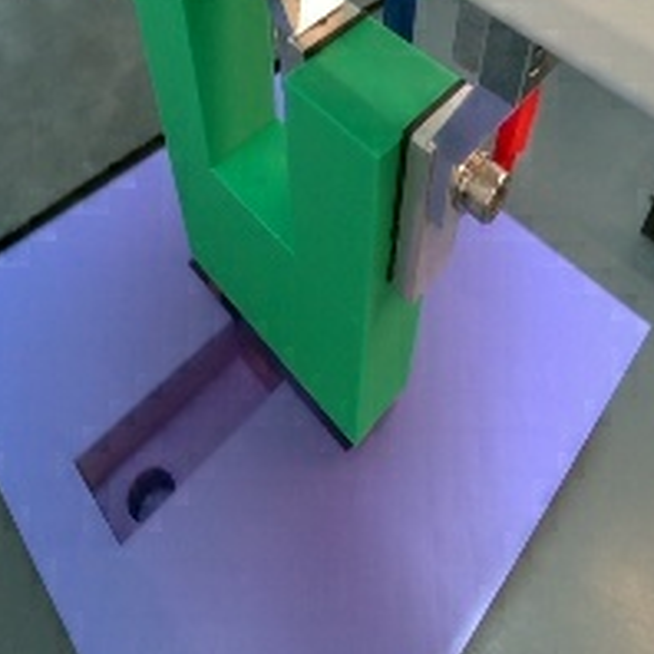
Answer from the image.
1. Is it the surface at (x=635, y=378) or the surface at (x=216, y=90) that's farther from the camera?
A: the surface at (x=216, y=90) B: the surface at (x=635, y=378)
B
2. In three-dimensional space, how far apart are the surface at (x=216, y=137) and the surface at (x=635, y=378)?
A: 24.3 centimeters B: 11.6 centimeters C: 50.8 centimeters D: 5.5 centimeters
A
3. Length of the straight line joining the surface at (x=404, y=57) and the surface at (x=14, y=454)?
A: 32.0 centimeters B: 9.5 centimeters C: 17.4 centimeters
C
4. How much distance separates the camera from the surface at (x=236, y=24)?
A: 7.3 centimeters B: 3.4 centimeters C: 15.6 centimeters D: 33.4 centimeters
C
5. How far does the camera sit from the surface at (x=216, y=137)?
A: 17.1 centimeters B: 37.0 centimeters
A
